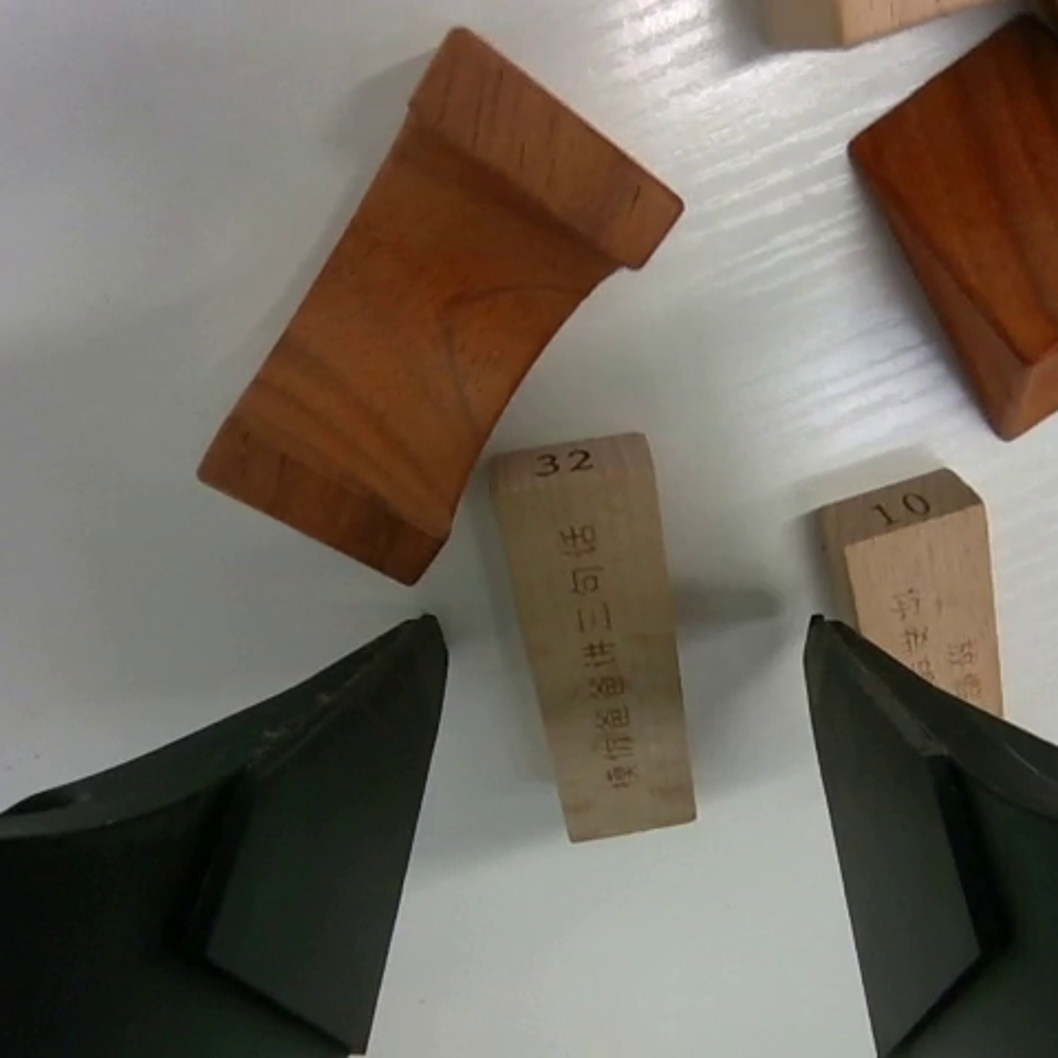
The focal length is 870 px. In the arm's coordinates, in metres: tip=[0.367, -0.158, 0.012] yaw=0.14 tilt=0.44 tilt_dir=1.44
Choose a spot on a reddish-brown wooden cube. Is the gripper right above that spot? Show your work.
Reddish-brown wooden cube: at (1037, 221)
Going straight down, the gripper lands at: (619, 637)
Offset right in the image: about 0.056 m
Offset up in the image: about 0.069 m
Image right, in the arm's axes = (cos(yaw), sin(yaw)) = (cos(0.14), sin(0.14)) = (0.990, 0.140)
Image up, in the arm's axes = (-sin(yaw), cos(yaw)) = (-0.140, 0.990)
Move = offset right * image right + offset up * image up = 0.056 * (0.990, 0.140) + 0.069 * (-0.140, 0.990) = (0.046, 0.076) m
Goal = tip + move = (0.367, -0.158) + (0.046, 0.076) = (0.413, -0.082) m
Length of the move = sqrt(0.046^2 + 0.076^2) = 0.089 m
Lined up (within 0.02 m)? 0.089 >= 0.02, so no
